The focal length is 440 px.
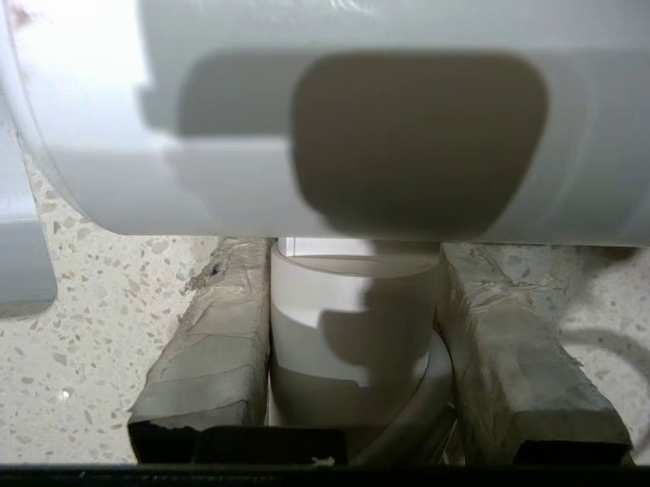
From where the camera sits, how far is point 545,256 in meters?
0.150

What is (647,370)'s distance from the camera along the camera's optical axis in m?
0.162

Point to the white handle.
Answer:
[340, 318]

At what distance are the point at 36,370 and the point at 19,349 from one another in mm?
10

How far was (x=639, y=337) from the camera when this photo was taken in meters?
0.158

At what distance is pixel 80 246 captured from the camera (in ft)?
0.472

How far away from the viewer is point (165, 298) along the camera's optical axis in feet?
0.488

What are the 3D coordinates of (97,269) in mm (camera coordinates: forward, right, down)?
(146, -78, 9)

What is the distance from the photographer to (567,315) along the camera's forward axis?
0.155 meters

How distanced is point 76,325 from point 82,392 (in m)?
0.027

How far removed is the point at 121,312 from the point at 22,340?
0.039 metres

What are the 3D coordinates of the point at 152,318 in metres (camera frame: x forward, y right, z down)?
(0.151, -0.061, 0.027)

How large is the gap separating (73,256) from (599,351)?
0.190 metres

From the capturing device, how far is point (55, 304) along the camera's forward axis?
0.149m

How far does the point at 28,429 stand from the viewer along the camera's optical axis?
162 mm
